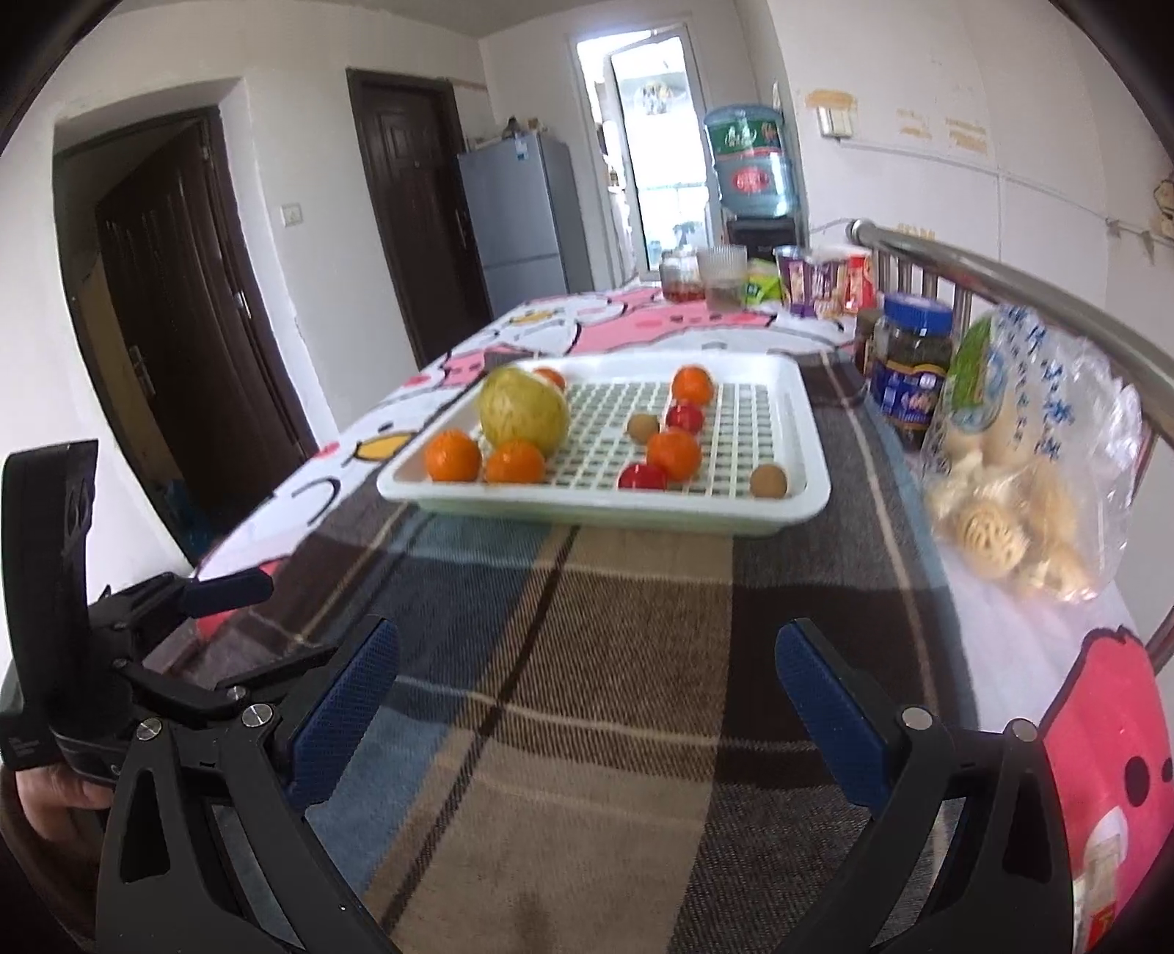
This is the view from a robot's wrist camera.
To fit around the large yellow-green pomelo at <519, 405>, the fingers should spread 7 cm.
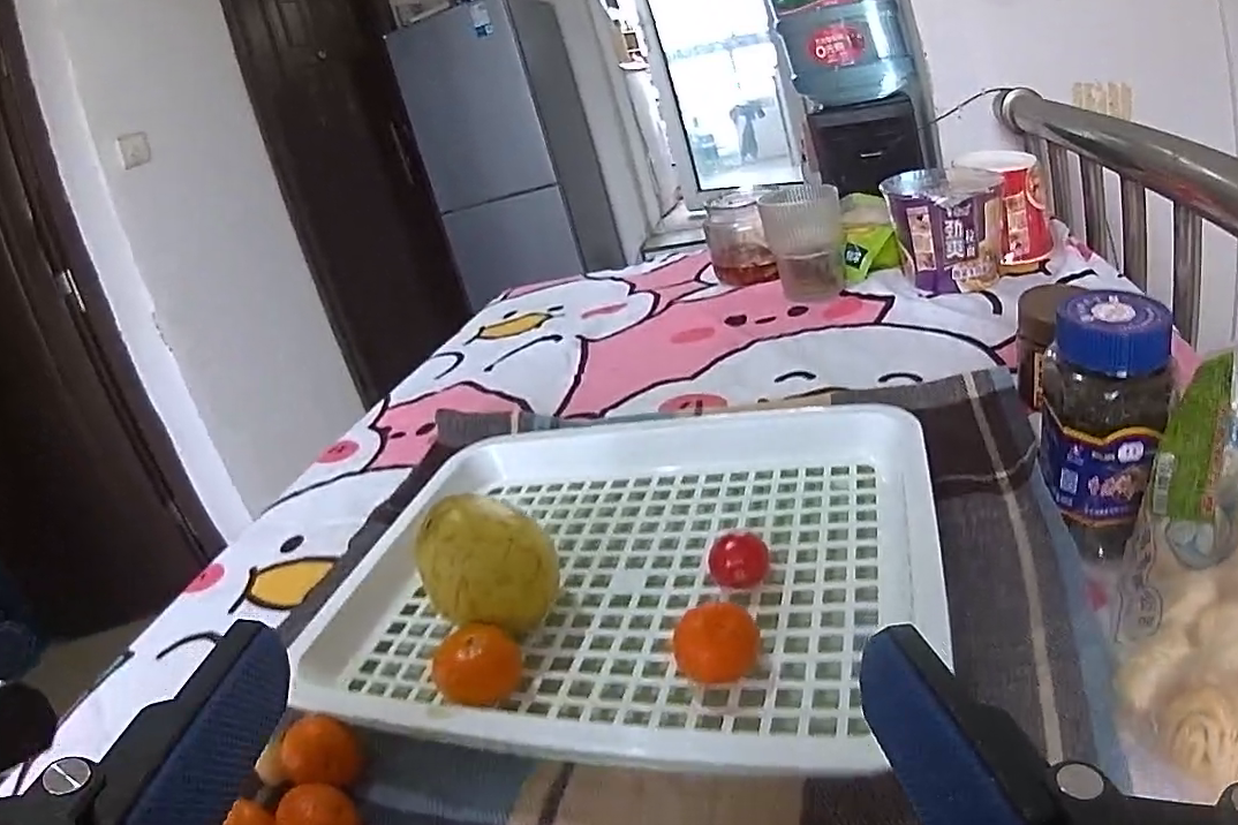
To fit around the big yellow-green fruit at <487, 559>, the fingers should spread 7 cm.
